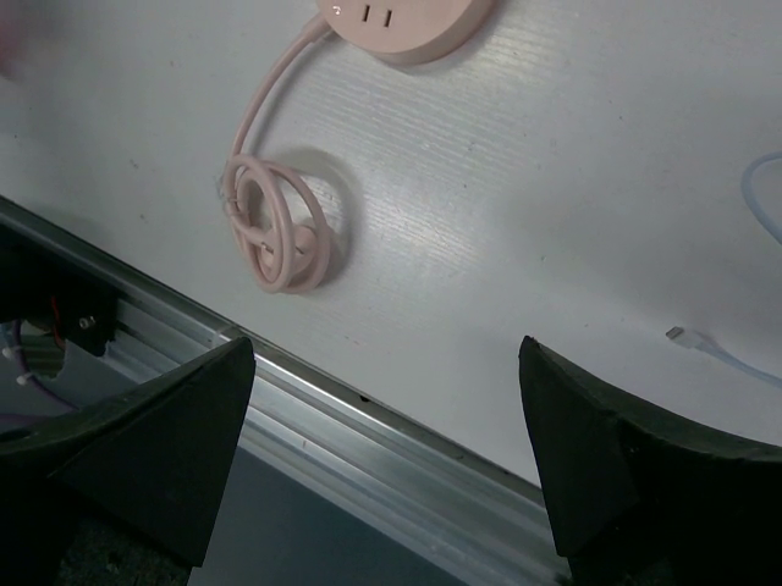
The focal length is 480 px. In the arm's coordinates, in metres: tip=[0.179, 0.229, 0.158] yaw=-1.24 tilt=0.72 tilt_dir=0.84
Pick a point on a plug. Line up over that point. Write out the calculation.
Plug: at (403, 31)
Spot straight below the gripper: (494, 262)
Gap right in the image ≈ -0.044 m
Gap up in the image ≈ 0.121 m
Image right, in the arm's axes = (cos(yaw), sin(yaw)) = (cos(-1.24), sin(-1.24)) = (0.325, -0.946)
Image up, in the arm's axes = (-sin(yaw), cos(yaw)) = (0.946, 0.325)
Move = gap right * image right + gap up * image up = -0.044 * (0.325, -0.946) + 0.121 * (0.946, 0.325) = (0.100, 0.081) m
Target = tip + move = (0.179, 0.229) + (0.100, 0.081) = (0.279, 0.310) m
Length of the move = sqrt(0.100^2 + 0.081^2) = 0.129 m
Lined up before the move (within 0.02 m)? 0.129 >= 0.02, so no
